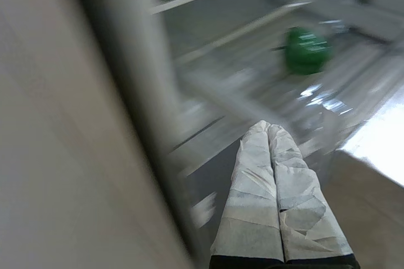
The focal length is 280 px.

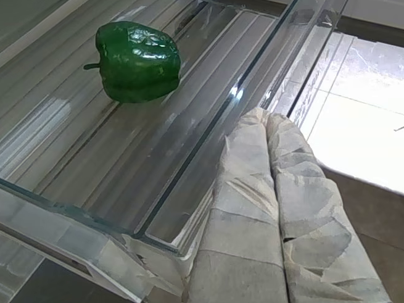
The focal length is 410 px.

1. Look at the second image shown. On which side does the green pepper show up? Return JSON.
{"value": "left"}
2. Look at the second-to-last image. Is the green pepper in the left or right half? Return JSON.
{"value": "right"}
